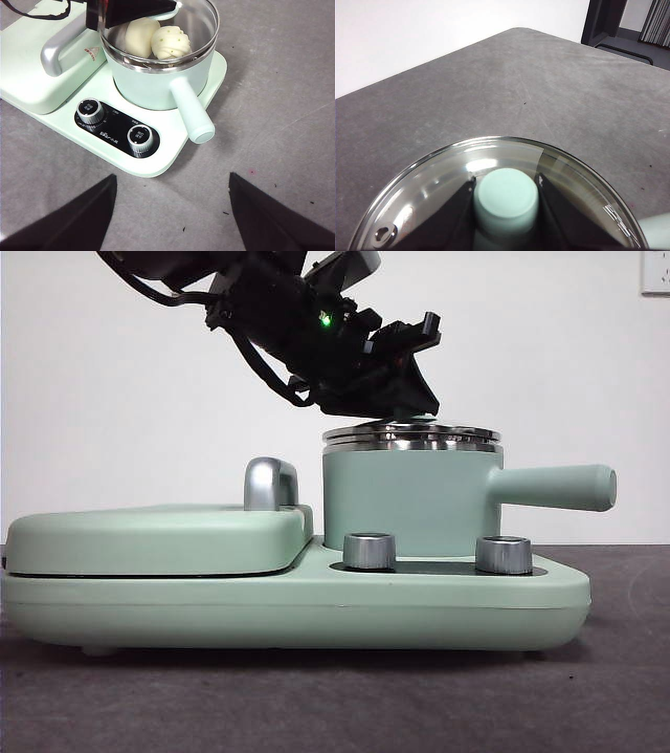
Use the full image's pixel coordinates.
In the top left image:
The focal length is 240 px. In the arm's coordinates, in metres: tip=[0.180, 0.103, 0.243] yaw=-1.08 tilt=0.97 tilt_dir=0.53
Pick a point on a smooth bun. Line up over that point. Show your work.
Smooth bun: at (138, 35)
Where the gripper would land: (179, 245)
Gap right in the picture ~ -0.055 m
Gap up in the picture ~ 0.246 m
Picture right, in the arm's axes = (cos(yaw), sin(yaw)) = (cos(-1.08), sin(-1.08)) = (0.471, -0.882)
Picture up, in the arm's axes = (-sin(yaw), cos(yaw)) = (0.882, 0.471)
Move = gap right * picture right + gap up * picture up = -0.055 * (0.471, -0.882) + 0.246 * (0.882, 0.471) = (0.191, 0.164) m
Target = tip + move = (0.180, 0.103) + (0.191, 0.164) = (0.371, 0.267) m
Length of the move = sqrt(0.191**2 + 0.164**2) = 0.252 m
Lined up already (within 0.02 m)? 0.252 >= 0.02, so no
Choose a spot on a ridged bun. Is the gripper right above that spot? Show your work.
Ridged bun: at (171, 43)
Where the gripper would land: (179, 245)
Gap right in the picture ~ -0.008 m
Gap up in the picture ~ 0.227 m
Picture right, in the arm's axes = (cos(yaw), sin(yaw)) = (cos(-1.08), sin(-1.08)) = (0.471, -0.882)
Picture up, in the arm's axes = (-sin(yaw), cos(yaw)) = (0.882, 0.471)
Move = gap right * picture right + gap up * picture up = -0.008 * (0.471, -0.882) + 0.227 * (0.882, 0.471) = (0.196, 0.114) m
Target = tip + move = (0.180, 0.103) + (0.196, 0.114) = (0.376, 0.217) m
Length of the move = sqrt(0.196**2 + 0.114**2) = 0.227 m
Lined up (within 0.02 m)? 0.227 >= 0.02, so no
